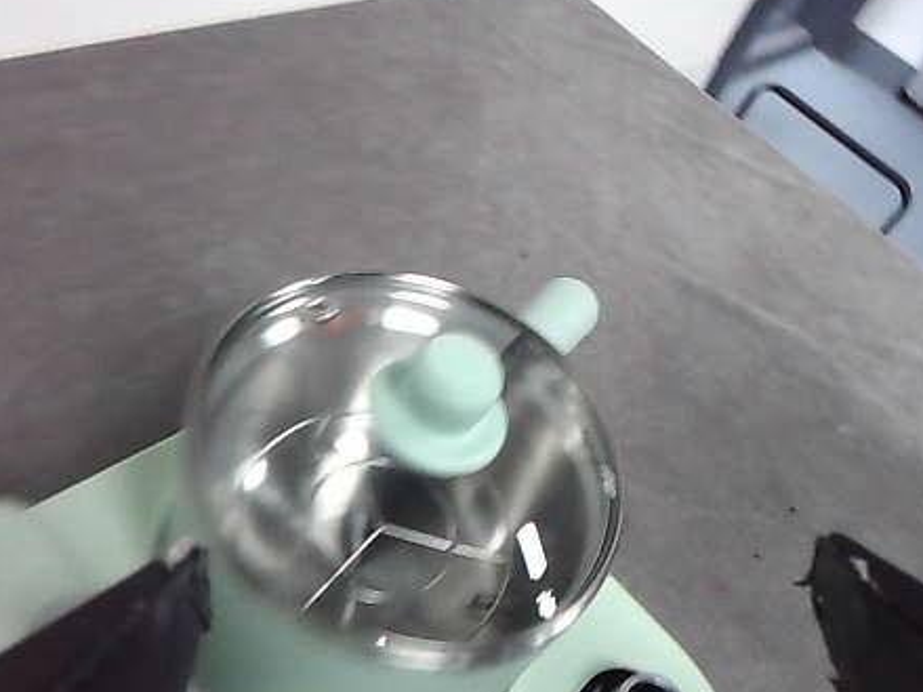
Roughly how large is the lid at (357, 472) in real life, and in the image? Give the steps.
Physical size ~ 15.0 cm
Edges: (192, 480), (612, 461)
Size in the image = sqrt((612 - 192)**2 + (480 - 461)**2) = 420 px
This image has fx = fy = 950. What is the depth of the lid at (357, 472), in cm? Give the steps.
Depth = focal length * physical size / size in the image = 950 * 15.0 / 420 = 33.9 cm
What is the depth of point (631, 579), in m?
0.510
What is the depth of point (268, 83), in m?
0.678
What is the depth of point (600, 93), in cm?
84.7
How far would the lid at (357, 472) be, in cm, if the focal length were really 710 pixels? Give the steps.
Depth = focal length * physical size / size in the image = 710 * 15.0 / 420 = 25.4 cm
